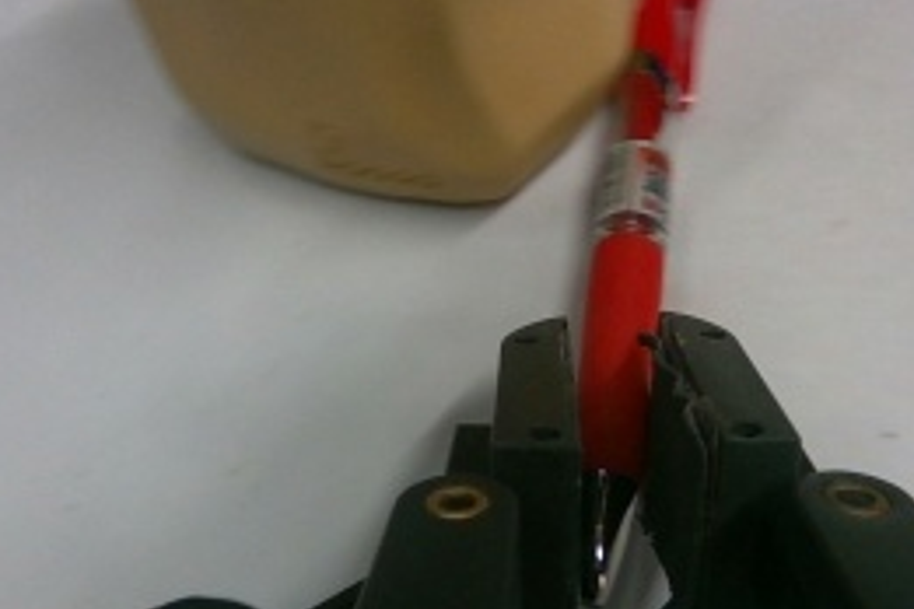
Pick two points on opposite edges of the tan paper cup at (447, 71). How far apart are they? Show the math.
True span: about 7.4 cm
Endpoints: (166, 71), (618, 71)
Span in the image = 618 - 166 = 452 px
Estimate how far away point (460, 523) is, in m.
0.067
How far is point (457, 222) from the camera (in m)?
0.132
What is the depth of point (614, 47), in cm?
12.7
